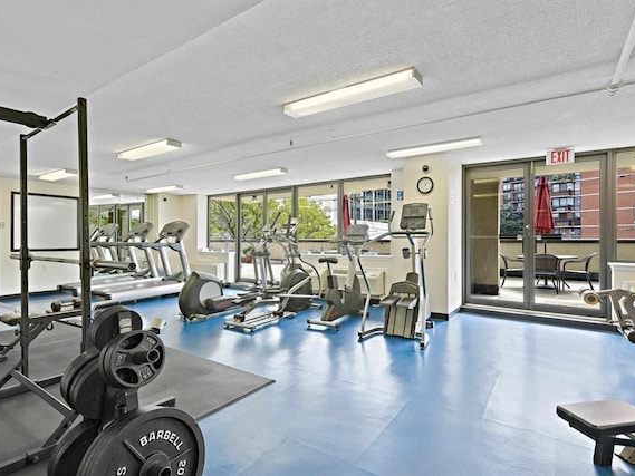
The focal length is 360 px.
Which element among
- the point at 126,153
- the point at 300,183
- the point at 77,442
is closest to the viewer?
the point at 77,442

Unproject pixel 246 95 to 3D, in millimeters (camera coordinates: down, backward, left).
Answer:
(-1229, -3090, 612)

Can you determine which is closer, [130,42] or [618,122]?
[130,42]

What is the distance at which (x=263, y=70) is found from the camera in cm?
262

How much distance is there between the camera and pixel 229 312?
19.5ft

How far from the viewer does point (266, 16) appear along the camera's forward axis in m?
1.96

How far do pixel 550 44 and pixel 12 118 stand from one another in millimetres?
3530

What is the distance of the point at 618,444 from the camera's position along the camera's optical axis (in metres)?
1.90

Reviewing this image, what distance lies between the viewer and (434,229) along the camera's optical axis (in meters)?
5.31

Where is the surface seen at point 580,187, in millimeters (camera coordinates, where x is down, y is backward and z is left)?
(-760, -5304, -3981)

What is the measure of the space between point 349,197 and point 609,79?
499 cm

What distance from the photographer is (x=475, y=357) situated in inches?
144

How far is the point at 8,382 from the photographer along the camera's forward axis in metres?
3.17

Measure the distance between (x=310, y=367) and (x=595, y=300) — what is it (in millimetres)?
2498

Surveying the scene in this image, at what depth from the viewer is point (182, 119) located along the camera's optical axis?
3769 mm

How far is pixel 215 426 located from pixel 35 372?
227 cm

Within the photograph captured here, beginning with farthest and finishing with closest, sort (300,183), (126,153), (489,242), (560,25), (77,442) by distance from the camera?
(300,183)
(489,242)
(126,153)
(560,25)
(77,442)

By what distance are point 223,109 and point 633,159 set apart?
5396 millimetres

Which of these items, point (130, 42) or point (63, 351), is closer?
point (130, 42)

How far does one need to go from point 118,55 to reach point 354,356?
3299 mm

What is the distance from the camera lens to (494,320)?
5.25m

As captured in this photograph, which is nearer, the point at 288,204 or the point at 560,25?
the point at 560,25

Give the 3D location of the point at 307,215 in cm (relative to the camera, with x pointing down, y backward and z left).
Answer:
(-51, -819, 22)
